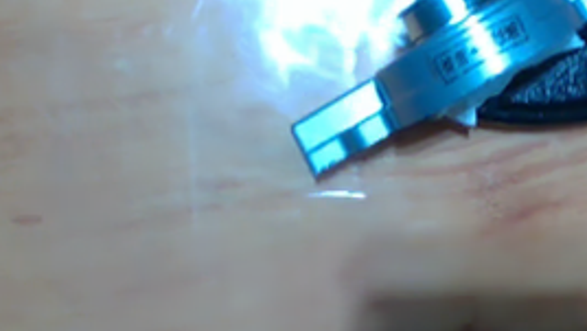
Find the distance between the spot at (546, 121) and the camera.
Roughly 38.8 cm from the viewpoint.
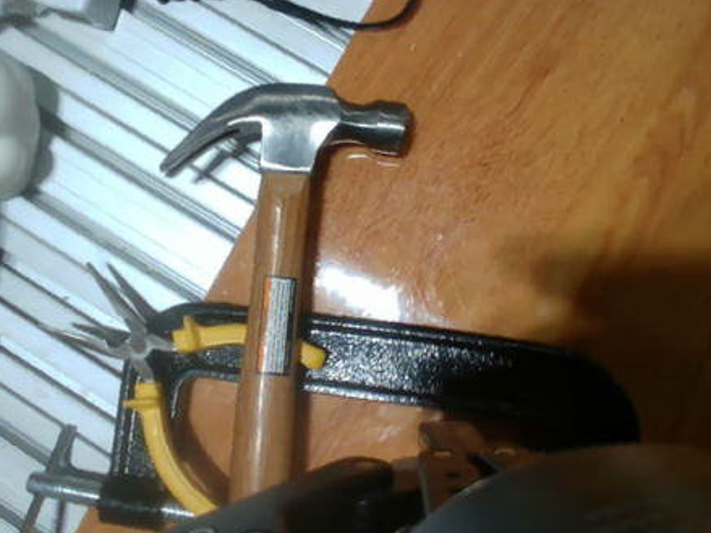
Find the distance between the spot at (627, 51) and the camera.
Roughly 42.8 cm from the viewpoint.
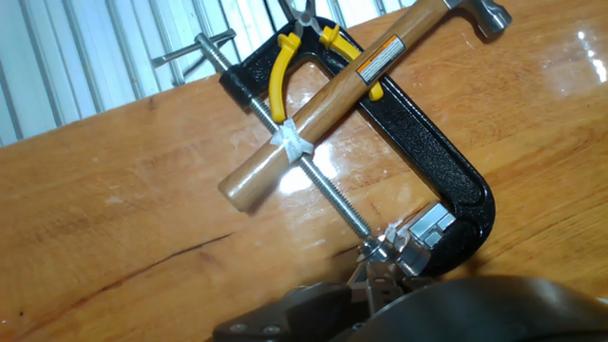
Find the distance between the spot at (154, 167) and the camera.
Roughly 45.4 cm from the viewpoint.
